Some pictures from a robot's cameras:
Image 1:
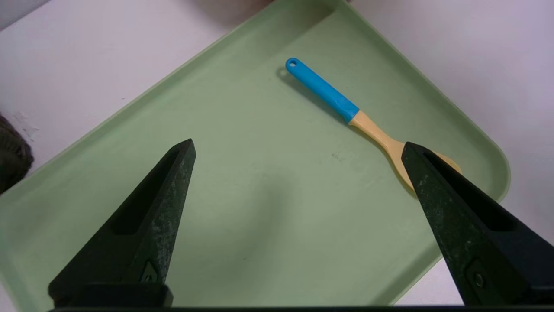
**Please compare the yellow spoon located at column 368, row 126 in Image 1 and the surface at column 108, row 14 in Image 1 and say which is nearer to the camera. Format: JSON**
{"result": "yellow spoon located at column 368, row 126 in Image 1"}

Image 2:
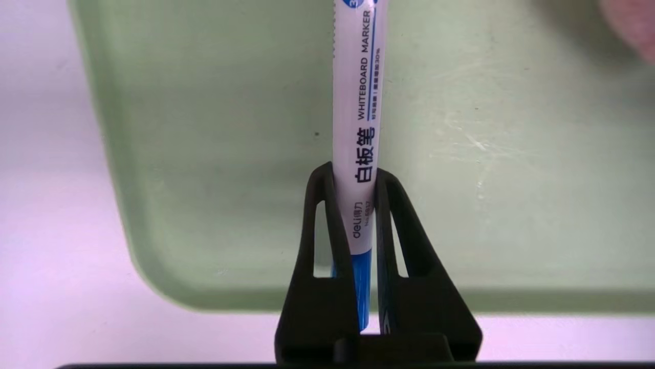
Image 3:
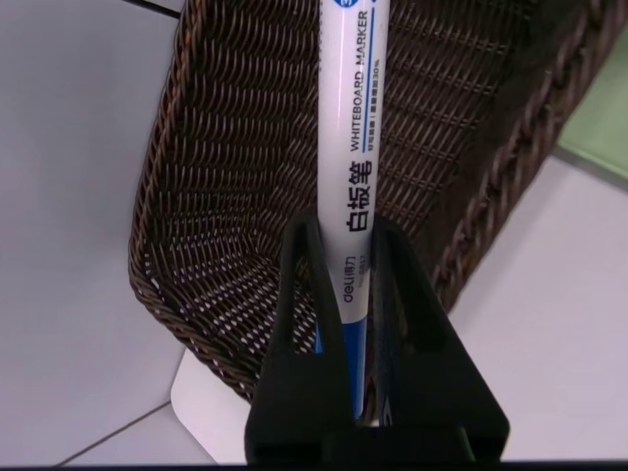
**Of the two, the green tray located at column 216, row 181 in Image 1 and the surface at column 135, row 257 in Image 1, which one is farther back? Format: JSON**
{"result": "green tray located at column 216, row 181 in Image 1"}

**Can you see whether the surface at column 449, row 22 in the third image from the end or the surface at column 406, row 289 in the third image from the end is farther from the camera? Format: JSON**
{"result": "surface at column 449, row 22 in the third image from the end"}

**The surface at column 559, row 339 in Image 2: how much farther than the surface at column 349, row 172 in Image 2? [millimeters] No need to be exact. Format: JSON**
{"result_mm": 55}

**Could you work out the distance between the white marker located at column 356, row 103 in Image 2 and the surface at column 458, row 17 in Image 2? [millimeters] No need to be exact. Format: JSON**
{"result_mm": 57}

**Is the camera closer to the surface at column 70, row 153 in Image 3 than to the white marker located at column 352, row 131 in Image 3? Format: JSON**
{"result": false}

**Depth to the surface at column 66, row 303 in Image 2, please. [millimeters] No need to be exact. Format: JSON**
{"result_mm": 183}

